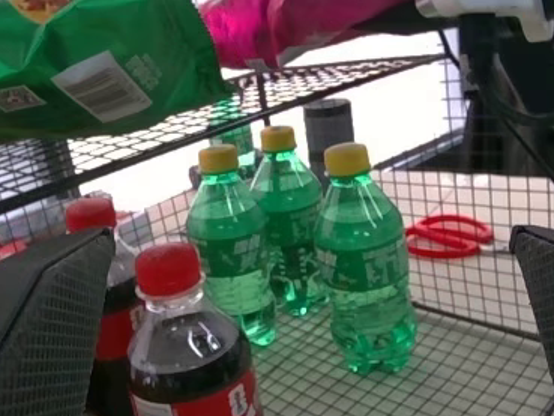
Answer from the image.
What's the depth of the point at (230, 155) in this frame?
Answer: It's 42.5 centimetres away.
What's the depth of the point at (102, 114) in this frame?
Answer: It's 22.0 centimetres away.
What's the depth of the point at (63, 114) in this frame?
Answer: It's 21.0 centimetres away.
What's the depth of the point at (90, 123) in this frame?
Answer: It's 22.3 centimetres away.
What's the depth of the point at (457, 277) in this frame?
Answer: It's 53.3 centimetres away.
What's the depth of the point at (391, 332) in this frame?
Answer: It's 40.3 centimetres away.
